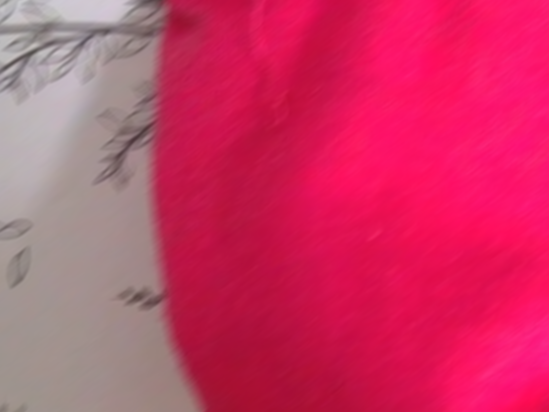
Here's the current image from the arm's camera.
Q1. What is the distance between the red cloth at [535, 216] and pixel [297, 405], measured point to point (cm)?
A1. 4.3 centimeters

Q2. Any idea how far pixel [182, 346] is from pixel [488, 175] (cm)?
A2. 5.1 centimeters

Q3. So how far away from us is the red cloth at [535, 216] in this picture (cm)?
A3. 10.1 centimeters

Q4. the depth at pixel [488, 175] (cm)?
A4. 10.2 centimeters

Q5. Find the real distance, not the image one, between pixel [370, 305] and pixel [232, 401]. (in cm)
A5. 2.4 centimeters

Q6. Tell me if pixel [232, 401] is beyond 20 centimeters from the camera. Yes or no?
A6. No

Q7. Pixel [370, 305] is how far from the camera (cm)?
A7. 9.9 centimeters

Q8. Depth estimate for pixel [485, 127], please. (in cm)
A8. 10.2 centimeters

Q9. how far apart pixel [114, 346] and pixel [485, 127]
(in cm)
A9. 6.4 centimeters

